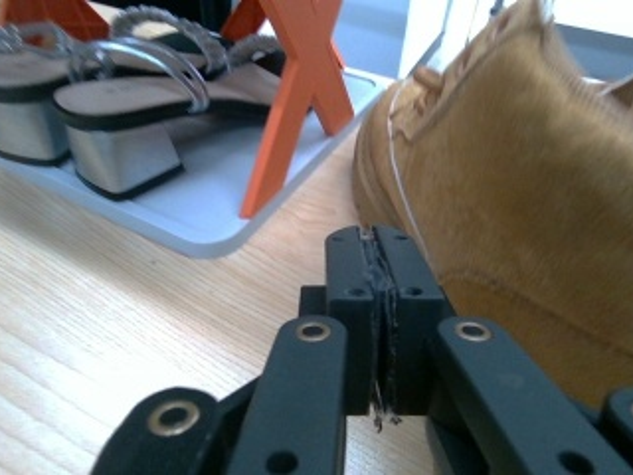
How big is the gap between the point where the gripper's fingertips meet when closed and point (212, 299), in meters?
0.13

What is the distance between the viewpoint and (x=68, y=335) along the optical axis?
0.20 m

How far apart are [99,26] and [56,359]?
1.019ft

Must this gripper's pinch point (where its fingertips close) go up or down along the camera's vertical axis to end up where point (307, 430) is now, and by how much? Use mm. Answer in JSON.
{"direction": "down", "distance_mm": 17}

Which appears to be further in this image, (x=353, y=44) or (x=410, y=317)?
(x=353, y=44)

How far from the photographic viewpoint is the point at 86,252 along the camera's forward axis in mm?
241

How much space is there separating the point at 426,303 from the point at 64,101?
236 millimetres

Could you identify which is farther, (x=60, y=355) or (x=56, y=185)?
(x=56, y=185)

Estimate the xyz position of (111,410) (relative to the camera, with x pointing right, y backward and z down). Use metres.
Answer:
(-0.084, -0.178, 0.071)

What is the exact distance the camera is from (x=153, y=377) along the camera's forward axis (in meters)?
0.19

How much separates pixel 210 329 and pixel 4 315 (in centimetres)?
9.9

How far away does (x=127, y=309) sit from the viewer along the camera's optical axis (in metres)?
0.21

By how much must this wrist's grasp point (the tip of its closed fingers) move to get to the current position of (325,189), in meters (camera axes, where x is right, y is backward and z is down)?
(-0.006, -0.178, -0.039)

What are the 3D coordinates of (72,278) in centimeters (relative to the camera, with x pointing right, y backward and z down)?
(-12.7, -22.8, 2.1)

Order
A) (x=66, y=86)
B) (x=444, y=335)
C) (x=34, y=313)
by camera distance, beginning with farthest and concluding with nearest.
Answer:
(x=66, y=86), (x=34, y=313), (x=444, y=335)

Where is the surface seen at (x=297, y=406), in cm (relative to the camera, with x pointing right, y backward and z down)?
(-0.2, -5.5, 2.1)

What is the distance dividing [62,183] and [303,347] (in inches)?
10.12

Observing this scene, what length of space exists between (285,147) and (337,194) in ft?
0.17

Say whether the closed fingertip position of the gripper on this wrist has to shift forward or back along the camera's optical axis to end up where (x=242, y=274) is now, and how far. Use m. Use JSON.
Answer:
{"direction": "forward", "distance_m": 0.122}

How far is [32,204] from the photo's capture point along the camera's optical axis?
10.54 inches

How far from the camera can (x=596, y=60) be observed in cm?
138.0

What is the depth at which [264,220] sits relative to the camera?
26.1 cm

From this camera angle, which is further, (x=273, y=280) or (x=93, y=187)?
(x=93, y=187)

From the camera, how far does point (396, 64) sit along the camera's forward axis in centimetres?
162.2

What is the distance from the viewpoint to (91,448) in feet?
0.55

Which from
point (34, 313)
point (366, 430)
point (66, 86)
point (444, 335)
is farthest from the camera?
point (66, 86)
